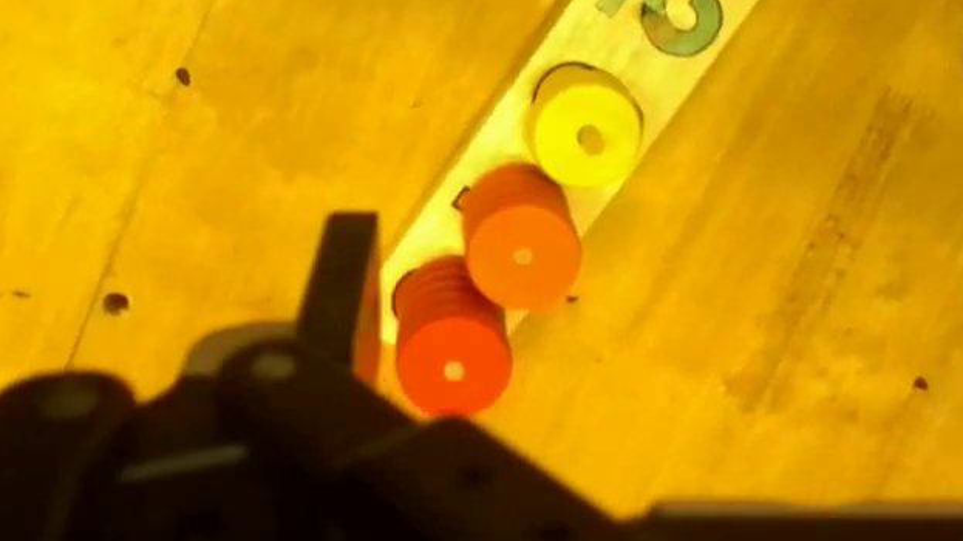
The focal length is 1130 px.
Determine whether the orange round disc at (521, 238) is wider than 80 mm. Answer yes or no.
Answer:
no
